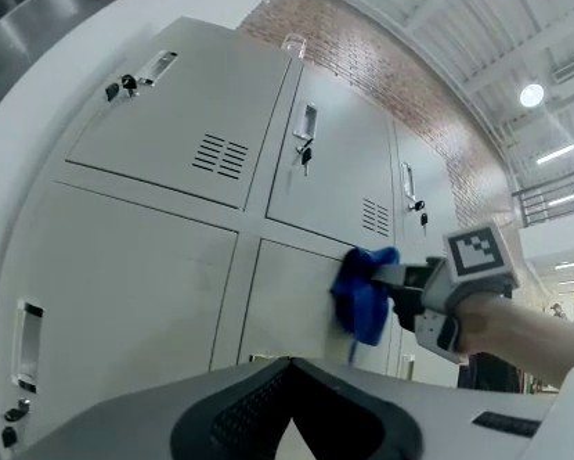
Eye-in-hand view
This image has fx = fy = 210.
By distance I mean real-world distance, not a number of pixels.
Measured point to point, pixel (441, 135) and pixel (440, 146) are 27.1 centimeters apart.
The distance separating pixel (201, 329) and pixel (144, 130) is roughly 27.4 centimeters.
From the viewpoint, pixel (440, 146) is farther than pixel (224, 349) by approximately 148.0 centimeters.
The segment joining pixel (162, 352) and pixel (224, 349) has a length of 7.1 centimeters.
Of pixel (144, 130) and pixel (166, 295), the more distant from the viewpoint is pixel (144, 130).
In camera coordinates, pixel (441, 135) has a depth of 181.9 centimeters.
Pixel (201, 329) appears at a camera distance of 21.2 centimeters.
